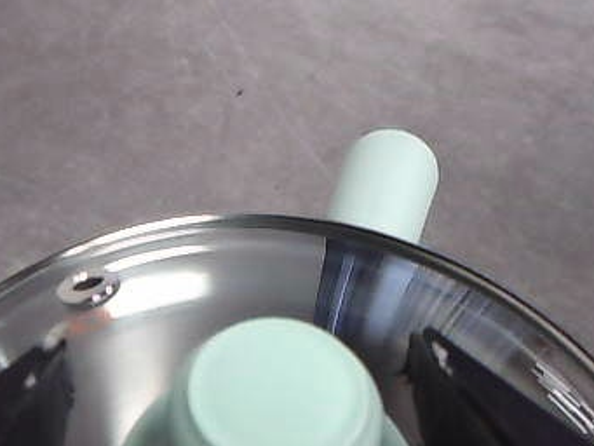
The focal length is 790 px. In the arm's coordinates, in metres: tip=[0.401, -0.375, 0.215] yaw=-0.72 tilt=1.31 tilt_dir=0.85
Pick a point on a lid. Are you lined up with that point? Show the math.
Lid: pixel (135, 297)
Going straight down, the gripper lands at: (249, 357)
Error right in the picture ~ -0.026 m
Error up in the picture ~ 0.045 m
Picture right, in the arm's axes = (cos(yaw), sin(yaw)) = (cos(-0.72), sin(-0.72)) = (0.752, -0.659)
Picture up, in the arm's axes = (-sin(yaw), cos(yaw)) = (0.659, 0.752)
Move = error right * picture right + error up * picture up = -0.026 * (0.752, -0.659) + 0.045 * (0.659, 0.752) = (0.010, 0.051) m
Target = tip + move = (0.401, -0.375) + (0.010, 0.051) = (0.411, -0.324) m
Distance to move = sqrt(0.010**2 + 0.051**2) = 0.052 m
Lined up (within 0.02 m)? 0.052 >= 0.02, so no
